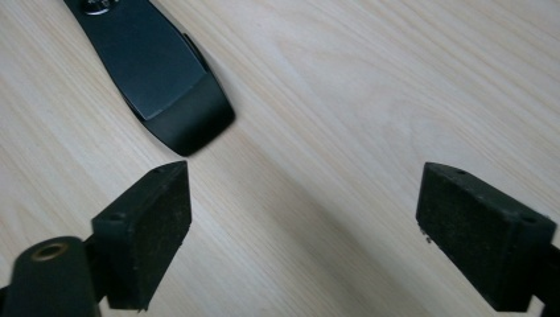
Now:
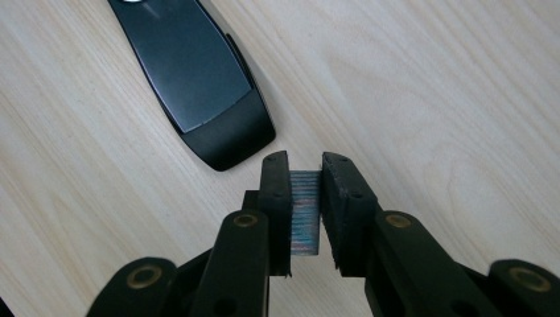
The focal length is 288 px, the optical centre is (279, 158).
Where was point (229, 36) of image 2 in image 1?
[185, 34]
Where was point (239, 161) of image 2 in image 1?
[201, 144]
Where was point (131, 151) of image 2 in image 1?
[97, 151]
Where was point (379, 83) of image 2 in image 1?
[327, 57]
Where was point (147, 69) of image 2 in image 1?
[108, 67]
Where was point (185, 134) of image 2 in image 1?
[147, 121]
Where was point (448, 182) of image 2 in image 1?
[410, 139]
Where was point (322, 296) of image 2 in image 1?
[300, 277]
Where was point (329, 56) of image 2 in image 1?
[278, 40]
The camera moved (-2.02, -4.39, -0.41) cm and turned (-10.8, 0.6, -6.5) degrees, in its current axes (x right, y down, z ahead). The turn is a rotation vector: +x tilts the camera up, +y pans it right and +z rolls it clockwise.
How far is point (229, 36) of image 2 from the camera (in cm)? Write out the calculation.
Same point in image 1: (185, 34)
Lens distortion: small
With the camera's turn undone = (185, 34) rotated by (10.8, -0.6, 6.5) degrees = (190, -49)
Parallax in y = -49 - 36 = -85 px
Pixels from centre = -49 - 158 = -207 px
Depth = (focal length * move down - pixels from centre * move ahead) / parallax = (288 * (-4.39) - (-207) * (-0.41)) / (-85) = (-1264.32 - 84.87) / (-85) = -1349.19 / (-85) = 15.9 cm
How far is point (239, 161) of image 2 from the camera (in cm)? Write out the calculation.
Same point in image 1: (201, 144)
Lens distortion: small
With the camera's turn undone = (201, 144) rotated by (10.8, -0.6, 6.5) degrees = (201, 79)
Parallax in y = 79 - 161 = -82 px
Pixels from centre = 79 - 158 = -79 px
Depth = (focal length * move down - pixels from centre * move ahead) / parallax = (288 * (-4.39) - (-79) * (-0.41)) / (-82) = (-1264.32 - 32.39) / (-82) = -1296.71 / (-82) = 15.8 cm
